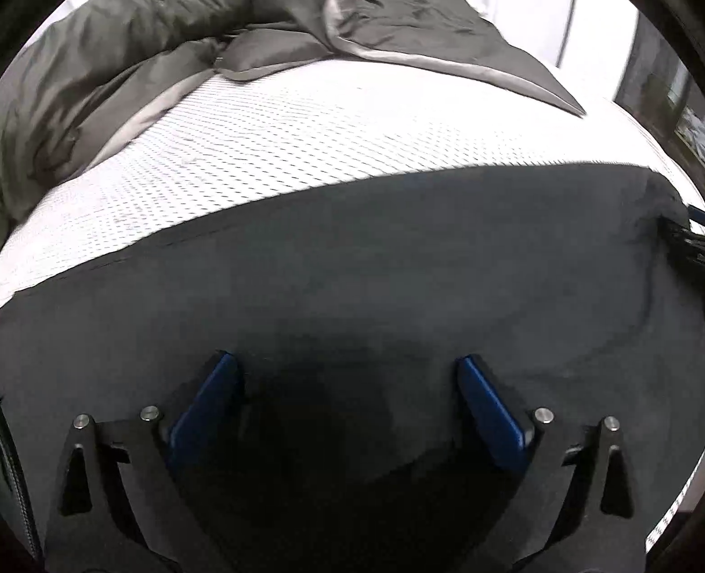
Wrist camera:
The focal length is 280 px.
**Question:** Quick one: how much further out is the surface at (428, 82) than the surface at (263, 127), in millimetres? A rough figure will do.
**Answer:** Around 70 mm

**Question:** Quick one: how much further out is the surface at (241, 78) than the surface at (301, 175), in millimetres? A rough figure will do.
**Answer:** Around 114 mm

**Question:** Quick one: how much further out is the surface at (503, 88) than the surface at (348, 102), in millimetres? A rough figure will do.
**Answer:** Around 54 mm

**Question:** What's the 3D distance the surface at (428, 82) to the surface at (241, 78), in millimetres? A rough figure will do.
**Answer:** Around 296 mm

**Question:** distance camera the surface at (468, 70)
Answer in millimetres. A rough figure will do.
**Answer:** Around 342 mm

